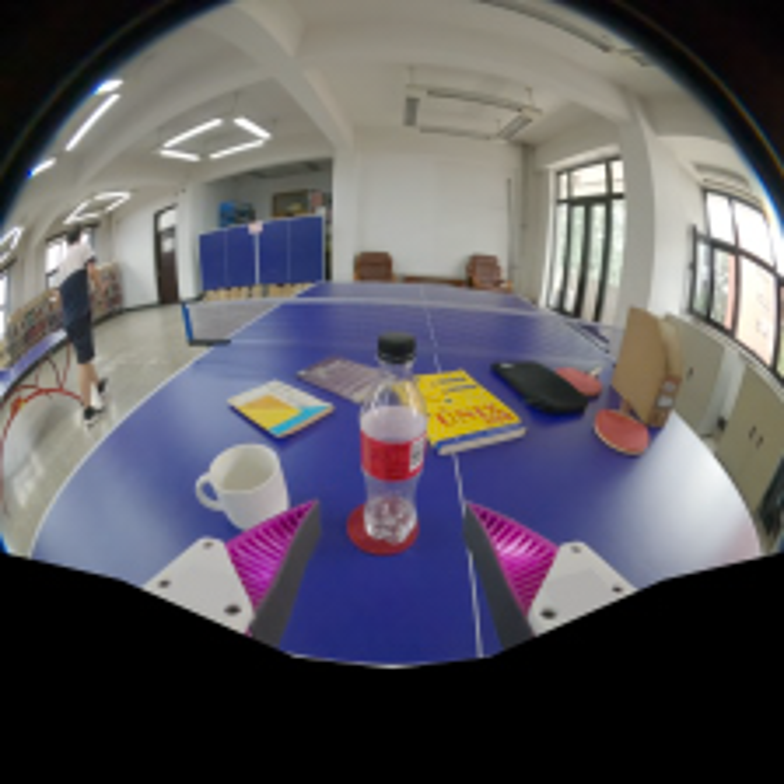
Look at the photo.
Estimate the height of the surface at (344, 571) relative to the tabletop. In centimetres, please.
0.0

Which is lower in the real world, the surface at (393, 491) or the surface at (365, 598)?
surface at (365, 598)

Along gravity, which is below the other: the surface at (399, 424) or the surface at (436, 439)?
surface at (436, 439)

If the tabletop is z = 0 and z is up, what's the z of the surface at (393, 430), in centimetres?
17.3

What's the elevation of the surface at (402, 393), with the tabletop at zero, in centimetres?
20.3

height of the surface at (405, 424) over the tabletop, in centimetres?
17.8

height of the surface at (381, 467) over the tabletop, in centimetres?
13.5

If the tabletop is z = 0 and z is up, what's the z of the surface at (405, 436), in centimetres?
16.8

